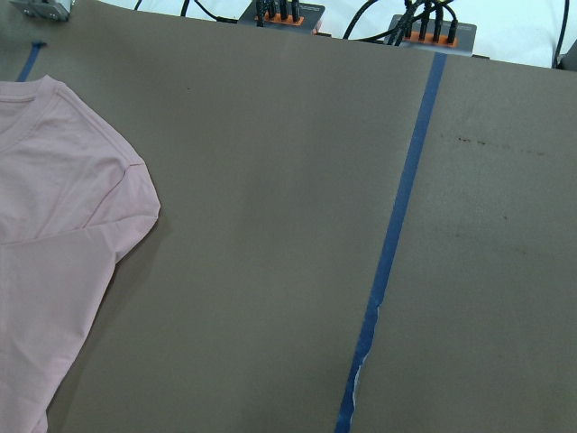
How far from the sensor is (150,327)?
331mm

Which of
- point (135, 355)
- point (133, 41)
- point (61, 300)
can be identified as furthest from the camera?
point (133, 41)

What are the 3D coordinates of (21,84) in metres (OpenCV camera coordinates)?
(-0.276, -0.135, 0.427)

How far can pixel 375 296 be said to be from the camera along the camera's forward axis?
12.24 inches

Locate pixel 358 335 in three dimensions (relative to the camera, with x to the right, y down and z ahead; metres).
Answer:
(0.050, 0.088, 0.305)

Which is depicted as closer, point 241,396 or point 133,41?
point 241,396

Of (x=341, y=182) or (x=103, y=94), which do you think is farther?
(x=103, y=94)

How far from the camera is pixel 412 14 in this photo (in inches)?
15.66

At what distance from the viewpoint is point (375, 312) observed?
307mm

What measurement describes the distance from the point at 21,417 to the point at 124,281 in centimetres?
12.5

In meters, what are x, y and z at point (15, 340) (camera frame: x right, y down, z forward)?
(-0.226, 0.104, 0.343)

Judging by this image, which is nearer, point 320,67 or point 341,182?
point 341,182

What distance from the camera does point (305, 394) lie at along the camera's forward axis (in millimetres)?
298

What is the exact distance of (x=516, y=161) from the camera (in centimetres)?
32.4

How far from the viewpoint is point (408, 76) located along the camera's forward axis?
0.360 meters

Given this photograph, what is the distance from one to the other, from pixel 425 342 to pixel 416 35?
326mm

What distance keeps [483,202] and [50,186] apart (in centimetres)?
37.6

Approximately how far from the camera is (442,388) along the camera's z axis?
28.6 centimetres

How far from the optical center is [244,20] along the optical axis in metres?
0.494

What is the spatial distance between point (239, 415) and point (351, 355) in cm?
9.1

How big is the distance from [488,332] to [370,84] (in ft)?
0.723

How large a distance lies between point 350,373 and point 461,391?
75 mm

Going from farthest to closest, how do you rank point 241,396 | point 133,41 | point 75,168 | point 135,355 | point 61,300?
point 133,41
point 75,168
point 61,300
point 135,355
point 241,396
